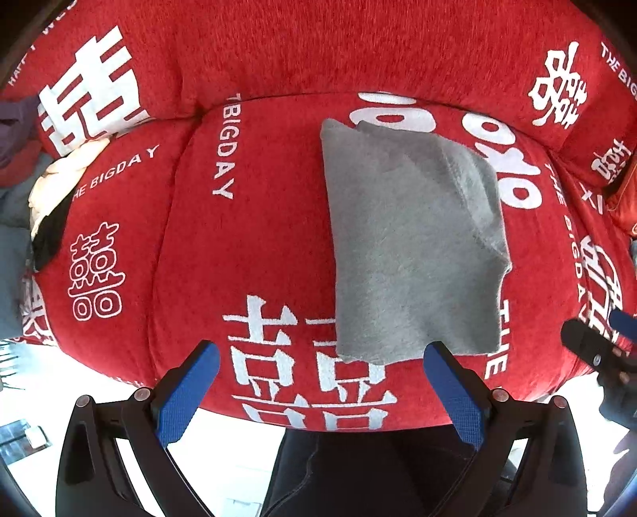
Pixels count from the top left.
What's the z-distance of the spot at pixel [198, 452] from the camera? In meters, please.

0.911

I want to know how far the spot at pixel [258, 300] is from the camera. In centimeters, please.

29.6

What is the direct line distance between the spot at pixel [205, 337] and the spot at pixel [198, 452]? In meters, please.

1.169

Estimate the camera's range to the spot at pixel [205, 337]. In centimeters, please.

29.8

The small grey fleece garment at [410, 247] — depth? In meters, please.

0.246

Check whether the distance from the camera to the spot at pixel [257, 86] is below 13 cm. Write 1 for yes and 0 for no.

0

